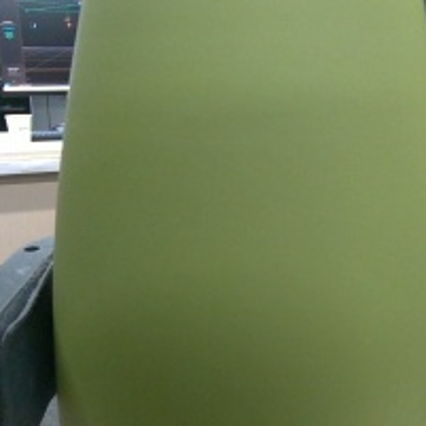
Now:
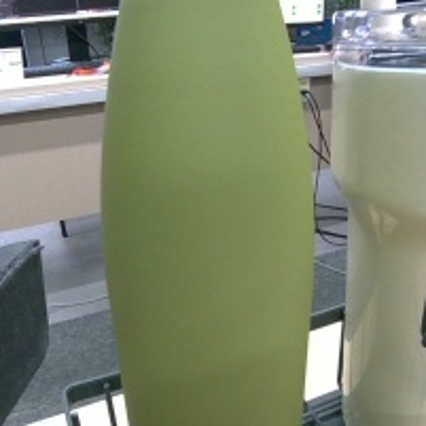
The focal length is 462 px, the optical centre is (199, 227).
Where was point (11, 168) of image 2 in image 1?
[9, 225]
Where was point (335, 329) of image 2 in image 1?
hidden
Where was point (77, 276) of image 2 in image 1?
hidden
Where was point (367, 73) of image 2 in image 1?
hidden
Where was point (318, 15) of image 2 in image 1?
hidden
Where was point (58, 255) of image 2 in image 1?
hidden
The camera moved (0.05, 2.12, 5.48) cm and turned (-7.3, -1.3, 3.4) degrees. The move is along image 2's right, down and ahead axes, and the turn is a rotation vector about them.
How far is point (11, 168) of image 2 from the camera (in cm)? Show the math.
Same point in image 1: (9, 225)
Lens distortion: small
Without the rotation = (9, 225) rotated by (7.3, 1.3, -3.4) degrees = (18, 177)
Parallax in y = 177 - 168 = 9 px, too small to triangulate
Estimated depth ≈ 133.0 cm
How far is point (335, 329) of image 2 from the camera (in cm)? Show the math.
Same point in image 1: hidden, so can't triangulate
Estimated depth ≈ 40.5 cm
